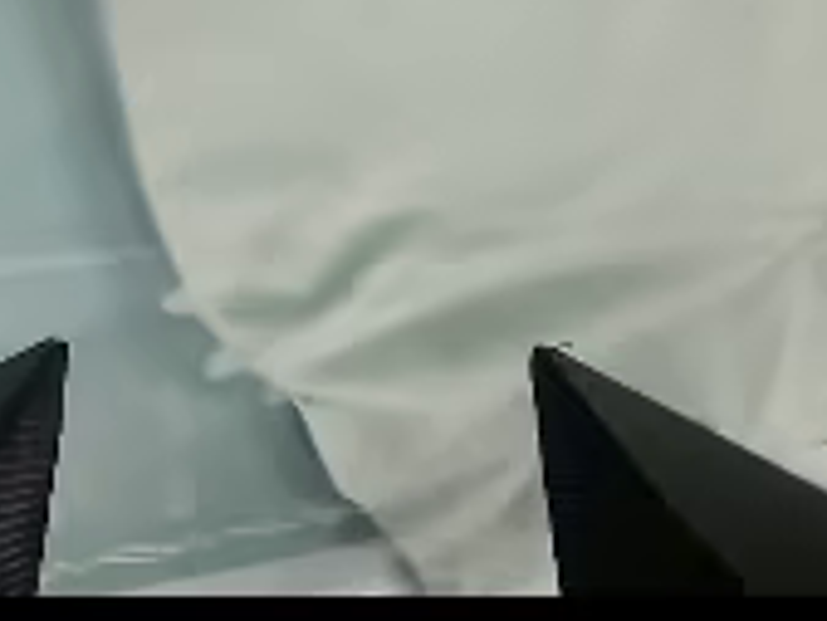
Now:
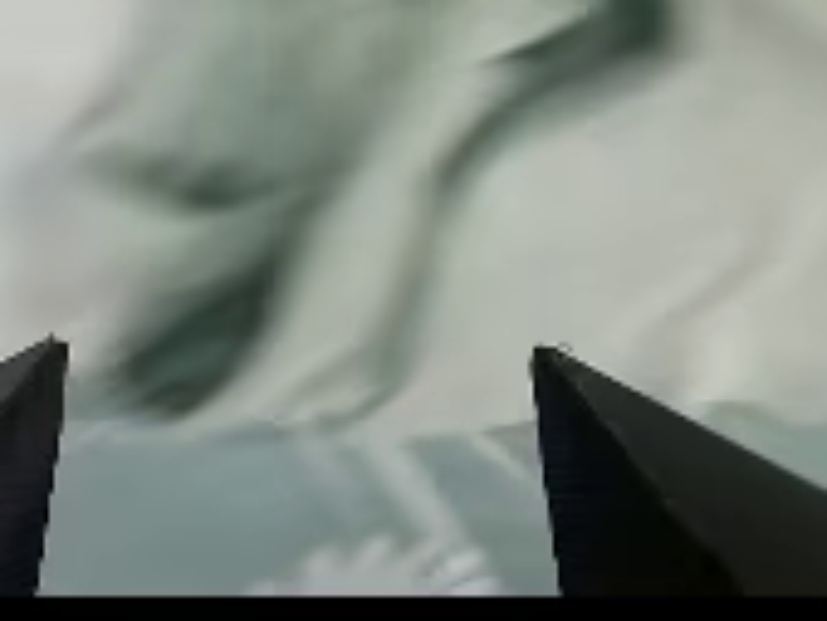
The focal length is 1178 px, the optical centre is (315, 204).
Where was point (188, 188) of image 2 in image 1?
out of view
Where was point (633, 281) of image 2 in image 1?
out of view
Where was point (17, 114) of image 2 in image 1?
out of view
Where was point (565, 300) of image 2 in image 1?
out of view
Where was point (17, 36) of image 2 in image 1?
out of view
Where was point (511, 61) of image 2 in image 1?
out of view
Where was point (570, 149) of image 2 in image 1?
out of view
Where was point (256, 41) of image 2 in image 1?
out of view
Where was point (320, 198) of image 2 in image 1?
out of view
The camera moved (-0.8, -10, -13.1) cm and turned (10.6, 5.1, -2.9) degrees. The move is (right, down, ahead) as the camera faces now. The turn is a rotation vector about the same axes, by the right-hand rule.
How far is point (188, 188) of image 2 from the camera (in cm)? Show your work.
Same point in image 1: out of view, so can't triangulate
Depth ≈ 25.6 cm
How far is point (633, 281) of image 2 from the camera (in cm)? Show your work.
Same point in image 1: out of view, so can't triangulate
Depth ≈ 33.6 cm
